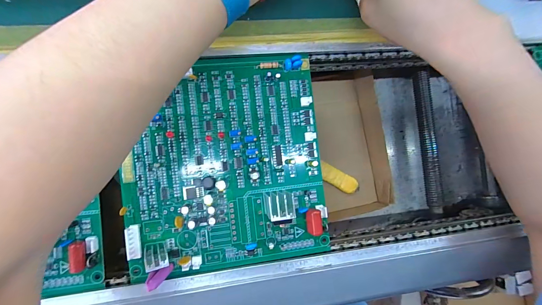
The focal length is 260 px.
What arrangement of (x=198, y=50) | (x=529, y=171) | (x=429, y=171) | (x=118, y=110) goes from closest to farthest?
(x=118, y=110)
(x=198, y=50)
(x=529, y=171)
(x=429, y=171)

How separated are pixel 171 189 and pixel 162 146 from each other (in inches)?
1.54

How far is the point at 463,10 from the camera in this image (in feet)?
0.58

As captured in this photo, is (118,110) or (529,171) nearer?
(118,110)

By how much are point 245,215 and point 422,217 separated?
27.4 centimetres

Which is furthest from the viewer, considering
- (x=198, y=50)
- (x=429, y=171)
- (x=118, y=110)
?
(x=429, y=171)

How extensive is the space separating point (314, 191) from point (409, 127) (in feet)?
0.75

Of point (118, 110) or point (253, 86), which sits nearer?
point (118, 110)

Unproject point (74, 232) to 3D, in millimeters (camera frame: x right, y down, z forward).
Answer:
(-163, 66, 217)

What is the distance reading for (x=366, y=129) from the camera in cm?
36.1

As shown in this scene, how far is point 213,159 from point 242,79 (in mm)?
78

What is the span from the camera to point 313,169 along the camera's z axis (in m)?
0.25

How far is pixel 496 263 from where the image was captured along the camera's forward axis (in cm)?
26.1

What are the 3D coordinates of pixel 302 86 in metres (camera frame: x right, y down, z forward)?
(0.030, -0.063, 0.249)

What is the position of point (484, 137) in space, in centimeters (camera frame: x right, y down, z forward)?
(18.2, -1.3, 22.2)

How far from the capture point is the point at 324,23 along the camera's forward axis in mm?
241

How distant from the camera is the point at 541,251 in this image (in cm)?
22.1

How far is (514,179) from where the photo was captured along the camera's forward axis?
22.3cm

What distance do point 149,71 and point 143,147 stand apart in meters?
0.12

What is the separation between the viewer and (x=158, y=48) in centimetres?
12.2

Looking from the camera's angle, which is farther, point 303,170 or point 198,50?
point 303,170

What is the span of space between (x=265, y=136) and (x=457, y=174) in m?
0.32

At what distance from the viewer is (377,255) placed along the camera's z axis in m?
0.25
